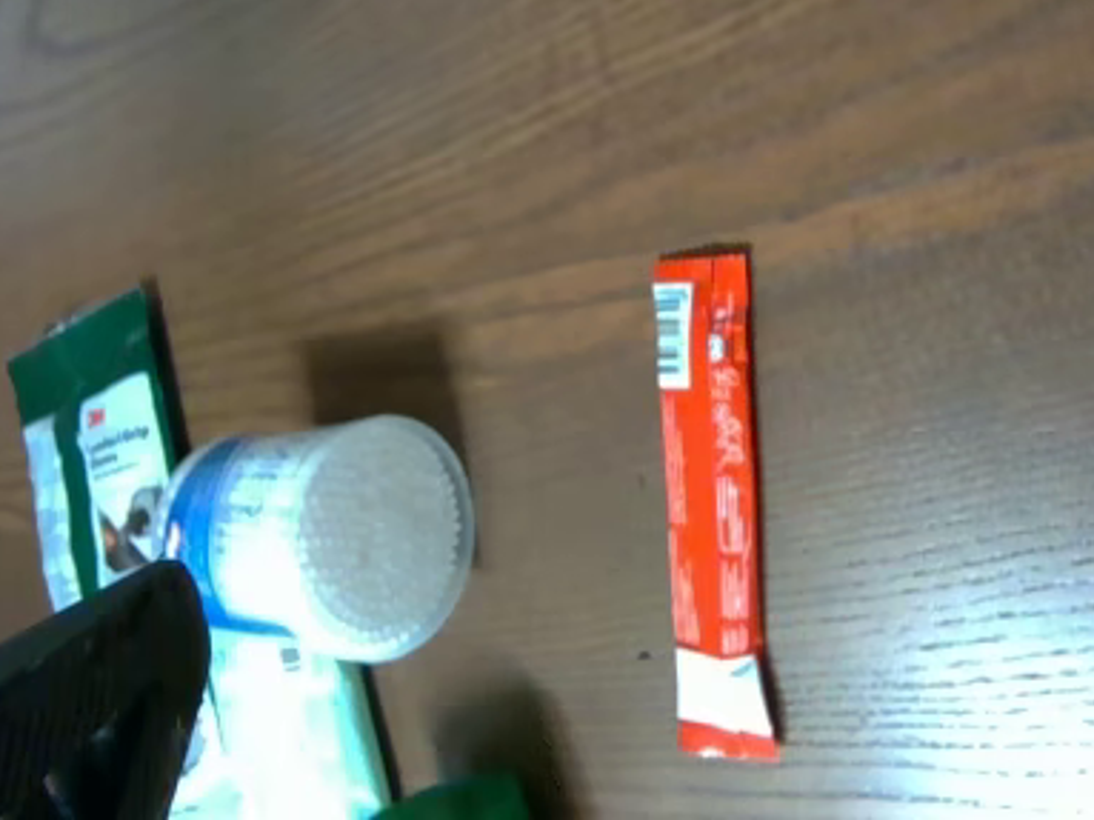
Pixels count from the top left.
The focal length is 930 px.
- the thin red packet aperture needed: 0.03 metres
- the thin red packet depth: 0.29 metres
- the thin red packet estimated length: 0.16 metres
